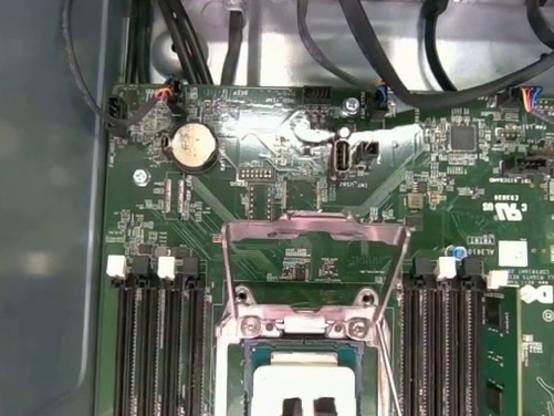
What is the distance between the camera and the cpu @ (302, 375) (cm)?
Looks like 18.0 cm.
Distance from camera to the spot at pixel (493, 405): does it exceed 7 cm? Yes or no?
Yes.
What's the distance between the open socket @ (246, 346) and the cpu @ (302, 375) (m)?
They're about 0.027 m apart.
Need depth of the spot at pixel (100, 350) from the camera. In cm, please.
Maybe 18.7 cm.
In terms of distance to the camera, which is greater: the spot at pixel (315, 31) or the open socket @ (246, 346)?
The spot at pixel (315, 31) is more distant.
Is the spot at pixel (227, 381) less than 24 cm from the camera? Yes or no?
Yes.
